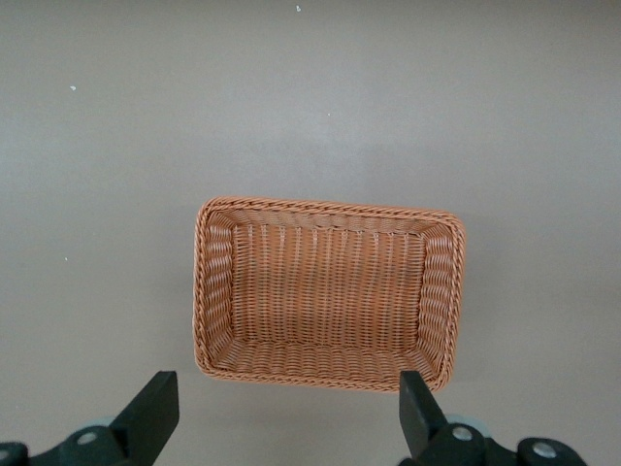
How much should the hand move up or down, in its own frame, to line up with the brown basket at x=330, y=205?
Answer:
Up: 7 centimetres.
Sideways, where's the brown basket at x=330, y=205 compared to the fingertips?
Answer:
Right: 3 centimetres.
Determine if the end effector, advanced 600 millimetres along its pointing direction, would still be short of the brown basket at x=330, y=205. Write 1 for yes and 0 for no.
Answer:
0
